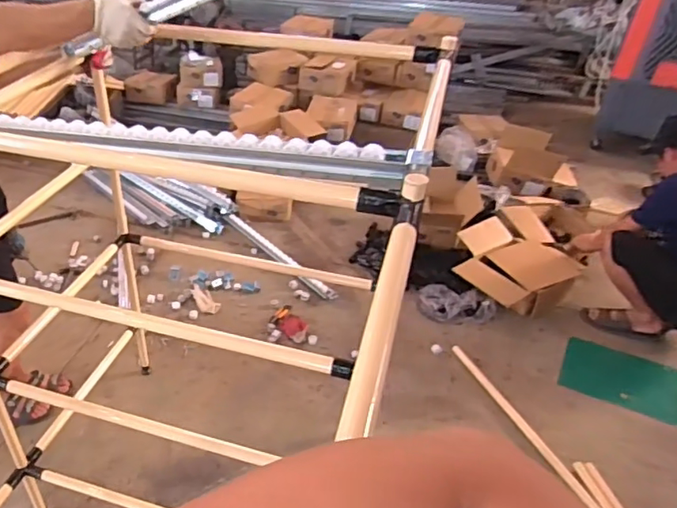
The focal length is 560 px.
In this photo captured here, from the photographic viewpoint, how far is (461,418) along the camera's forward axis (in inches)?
84.92

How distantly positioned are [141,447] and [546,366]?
5.107 ft

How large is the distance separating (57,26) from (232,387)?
4.282 ft

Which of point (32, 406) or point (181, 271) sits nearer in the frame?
point (32, 406)

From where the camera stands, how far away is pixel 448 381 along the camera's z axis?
86.25 inches

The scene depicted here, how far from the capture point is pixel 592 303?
8.873ft

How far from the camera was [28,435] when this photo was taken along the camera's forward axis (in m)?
1.637

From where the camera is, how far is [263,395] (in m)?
1.982

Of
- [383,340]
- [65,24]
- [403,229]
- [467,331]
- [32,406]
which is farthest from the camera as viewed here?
[467,331]

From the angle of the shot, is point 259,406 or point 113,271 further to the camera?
point 113,271

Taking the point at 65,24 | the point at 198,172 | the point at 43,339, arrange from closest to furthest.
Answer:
the point at 65,24 → the point at 43,339 → the point at 198,172

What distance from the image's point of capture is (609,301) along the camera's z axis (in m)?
2.657

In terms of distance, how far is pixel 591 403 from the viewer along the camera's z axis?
2.166m

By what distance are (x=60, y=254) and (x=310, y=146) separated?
210.3 cm

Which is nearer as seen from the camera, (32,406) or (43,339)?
(32,406)

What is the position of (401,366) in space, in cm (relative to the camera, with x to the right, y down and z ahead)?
(23.4, 45.6, 224.7)

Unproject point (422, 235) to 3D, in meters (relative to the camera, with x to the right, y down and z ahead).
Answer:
(0.386, -0.070, 2.903)

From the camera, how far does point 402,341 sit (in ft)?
7.579

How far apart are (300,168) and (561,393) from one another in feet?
5.816

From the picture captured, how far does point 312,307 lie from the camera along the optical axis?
7.844 ft

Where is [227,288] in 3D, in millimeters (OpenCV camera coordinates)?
(-507, 160, 2461)

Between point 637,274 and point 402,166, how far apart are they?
7.351ft

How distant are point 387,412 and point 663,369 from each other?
3.202ft
